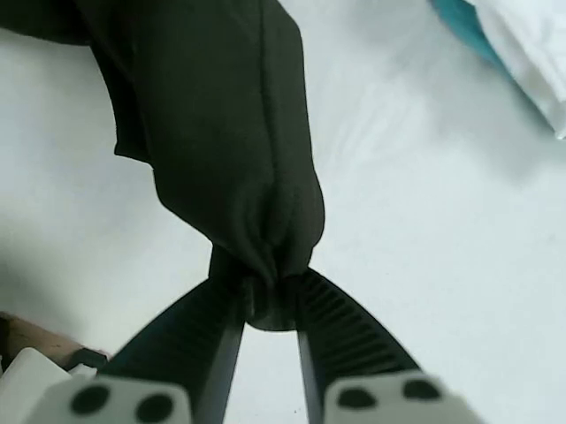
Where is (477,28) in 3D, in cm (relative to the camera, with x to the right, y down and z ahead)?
(8.9, -8.0, 18.0)

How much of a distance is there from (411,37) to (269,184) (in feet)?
0.42

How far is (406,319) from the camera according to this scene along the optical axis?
24.8 centimetres

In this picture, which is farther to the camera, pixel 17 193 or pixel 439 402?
pixel 17 193

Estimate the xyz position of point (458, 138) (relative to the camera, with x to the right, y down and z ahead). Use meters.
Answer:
(0.097, -0.037, 0.216)

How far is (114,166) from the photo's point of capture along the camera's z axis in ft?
0.64

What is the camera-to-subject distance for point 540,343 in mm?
270

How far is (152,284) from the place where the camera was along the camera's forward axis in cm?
21.7

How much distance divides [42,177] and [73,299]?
0.221ft

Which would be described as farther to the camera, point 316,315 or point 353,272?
point 353,272

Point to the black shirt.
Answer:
(213, 115)

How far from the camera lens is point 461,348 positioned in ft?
0.86

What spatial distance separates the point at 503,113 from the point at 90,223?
0.730ft

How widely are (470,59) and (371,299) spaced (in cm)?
14.1

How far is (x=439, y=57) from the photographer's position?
0.20 meters

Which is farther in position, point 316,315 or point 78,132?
point 78,132

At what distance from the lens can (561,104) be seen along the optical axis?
0.17 m

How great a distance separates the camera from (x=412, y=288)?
24.1cm
